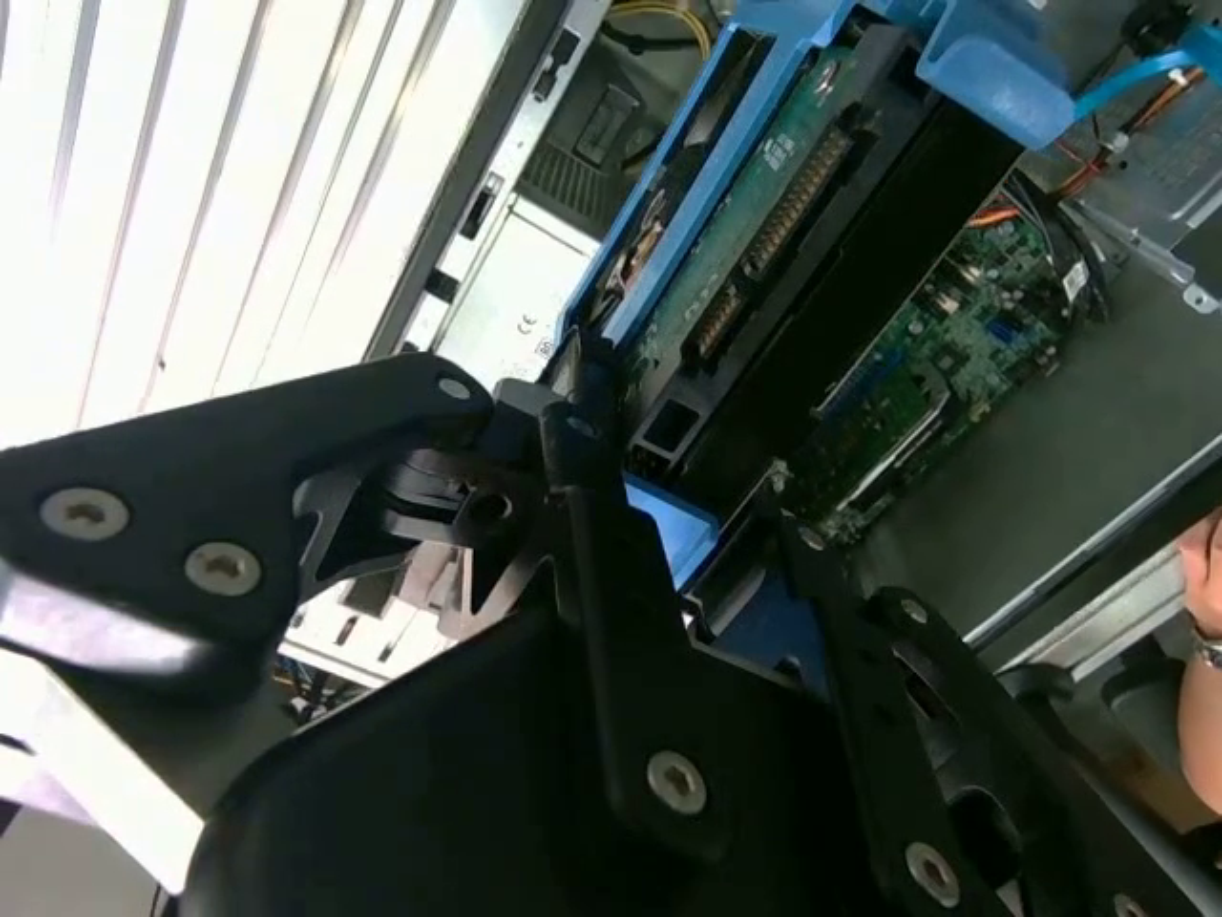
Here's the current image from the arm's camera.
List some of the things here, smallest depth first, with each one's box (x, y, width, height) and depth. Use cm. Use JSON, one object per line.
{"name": "green circuit board", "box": [624, 48, 233, 349], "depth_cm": 11.4}
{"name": "green circuit board", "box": [789, 220, 282, 324], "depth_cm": 45.5}
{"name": "wristwatch", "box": [1193, 623, 29, 48], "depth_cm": 60.6}

